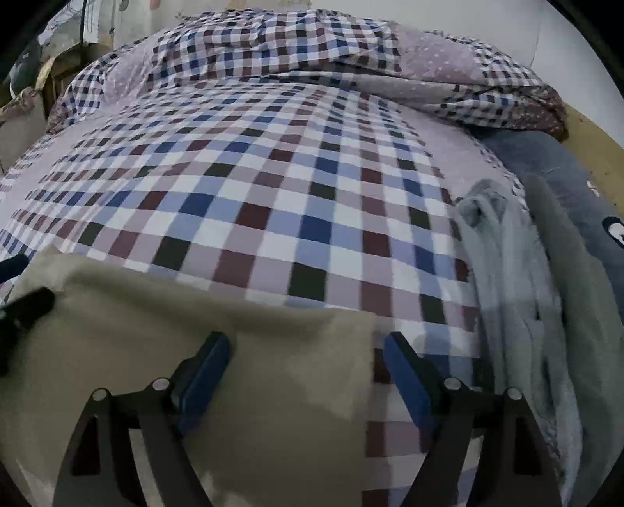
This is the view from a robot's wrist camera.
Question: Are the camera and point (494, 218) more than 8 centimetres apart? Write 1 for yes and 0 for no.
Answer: 1

